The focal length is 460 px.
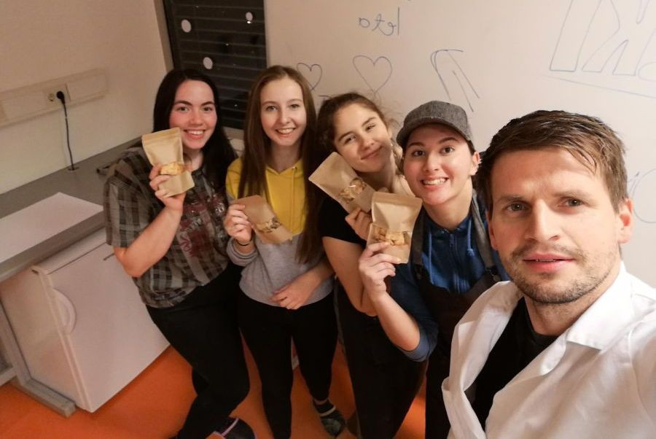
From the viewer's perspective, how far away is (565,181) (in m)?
0.79

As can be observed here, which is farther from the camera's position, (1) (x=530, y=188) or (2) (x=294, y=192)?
(2) (x=294, y=192)

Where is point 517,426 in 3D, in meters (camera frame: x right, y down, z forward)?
(0.34, 0.37, 0.81)

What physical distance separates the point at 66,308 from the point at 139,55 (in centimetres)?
131

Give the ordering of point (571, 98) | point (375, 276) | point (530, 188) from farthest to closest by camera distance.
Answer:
point (571, 98)
point (375, 276)
point (530, 188)

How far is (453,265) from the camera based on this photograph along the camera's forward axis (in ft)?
3.98

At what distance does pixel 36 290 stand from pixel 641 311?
187 centimetres

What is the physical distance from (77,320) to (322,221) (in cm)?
109

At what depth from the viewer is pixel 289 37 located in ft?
6.18

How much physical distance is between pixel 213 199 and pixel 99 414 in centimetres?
122

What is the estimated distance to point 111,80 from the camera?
225 cm

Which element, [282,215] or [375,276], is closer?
[375,276]

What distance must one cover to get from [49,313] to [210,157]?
92cm

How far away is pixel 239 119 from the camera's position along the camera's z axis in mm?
2289

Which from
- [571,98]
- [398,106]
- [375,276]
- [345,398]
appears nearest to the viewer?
[375,276]

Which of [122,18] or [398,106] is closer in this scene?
[398,106]

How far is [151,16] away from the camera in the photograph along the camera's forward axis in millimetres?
2305

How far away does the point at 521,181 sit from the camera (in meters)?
0.83

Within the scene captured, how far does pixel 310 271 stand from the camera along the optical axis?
1484 mm

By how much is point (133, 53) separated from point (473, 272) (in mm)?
1990

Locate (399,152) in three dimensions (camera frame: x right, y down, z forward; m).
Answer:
(0.23, -0.21, 1.48)

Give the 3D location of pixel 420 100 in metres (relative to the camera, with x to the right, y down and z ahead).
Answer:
(0.34, -0.43, 1.67)

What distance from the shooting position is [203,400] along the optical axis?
1.62 metres
